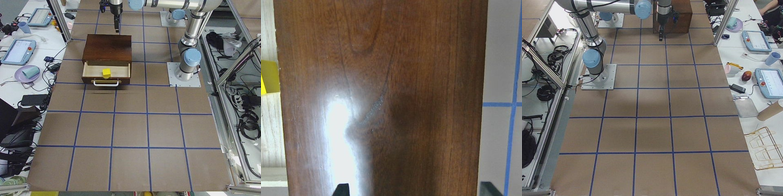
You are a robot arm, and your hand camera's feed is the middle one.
How big is the sideways gap from the hand to the block located at column 263, row 78, and which way? Use centimetres. -> left 20.8
Along the approach vector, what's the offset from the TCP to the block located at column 263, row 78? Use centimetres. Just the number. -> 15.7
Teleop question: on the wrist feed, do I drive up or down to aim at the block located at column 263, row 78? -> up
